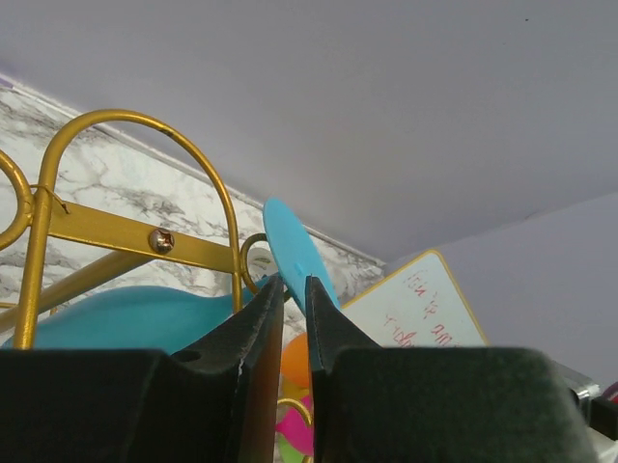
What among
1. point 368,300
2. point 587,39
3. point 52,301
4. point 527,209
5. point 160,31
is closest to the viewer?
point 52,301

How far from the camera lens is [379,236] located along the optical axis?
0.952m

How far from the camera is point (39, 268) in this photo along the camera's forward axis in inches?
4.00

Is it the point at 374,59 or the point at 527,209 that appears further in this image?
the point at 527,209

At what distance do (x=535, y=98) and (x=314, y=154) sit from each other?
0.331 metres

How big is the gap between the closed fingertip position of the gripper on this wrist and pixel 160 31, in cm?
38.6

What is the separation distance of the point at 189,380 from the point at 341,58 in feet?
1.546

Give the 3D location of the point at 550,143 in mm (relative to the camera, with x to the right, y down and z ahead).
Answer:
(404, -158, 634)

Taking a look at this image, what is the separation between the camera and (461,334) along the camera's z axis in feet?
2.658

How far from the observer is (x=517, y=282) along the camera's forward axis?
0.912m

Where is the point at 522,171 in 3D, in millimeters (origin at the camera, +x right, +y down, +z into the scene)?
(399, -123, 711)

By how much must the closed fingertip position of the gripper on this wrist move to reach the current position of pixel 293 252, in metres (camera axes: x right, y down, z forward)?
(-0.001, -0.012, 0.011)

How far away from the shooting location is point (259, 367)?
8.3cm

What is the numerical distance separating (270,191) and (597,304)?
0.733 meters

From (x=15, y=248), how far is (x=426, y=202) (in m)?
0.691

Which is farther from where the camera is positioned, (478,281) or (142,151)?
(478,281)

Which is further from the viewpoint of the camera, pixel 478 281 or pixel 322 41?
pixel 478 281

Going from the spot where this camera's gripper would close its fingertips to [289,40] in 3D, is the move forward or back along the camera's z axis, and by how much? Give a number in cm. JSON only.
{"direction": "forward", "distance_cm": 27.6}

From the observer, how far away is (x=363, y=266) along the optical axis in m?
1.011

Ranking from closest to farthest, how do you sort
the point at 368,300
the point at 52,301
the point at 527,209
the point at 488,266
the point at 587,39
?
1. the point at 52,301
2. the point at 587,39
3. the point at 368,300
4. the point at 527,209
5. the point at 488,266

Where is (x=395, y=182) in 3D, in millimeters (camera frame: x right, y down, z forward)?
(158, -102, 719)

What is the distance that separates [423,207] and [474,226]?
0.206 meters

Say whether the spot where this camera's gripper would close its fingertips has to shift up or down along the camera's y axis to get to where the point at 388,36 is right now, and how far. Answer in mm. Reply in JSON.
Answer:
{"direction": "up", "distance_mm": 245}

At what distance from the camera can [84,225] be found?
0.117 m

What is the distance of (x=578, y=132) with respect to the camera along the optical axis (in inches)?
24.06

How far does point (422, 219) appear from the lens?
88.0 cm
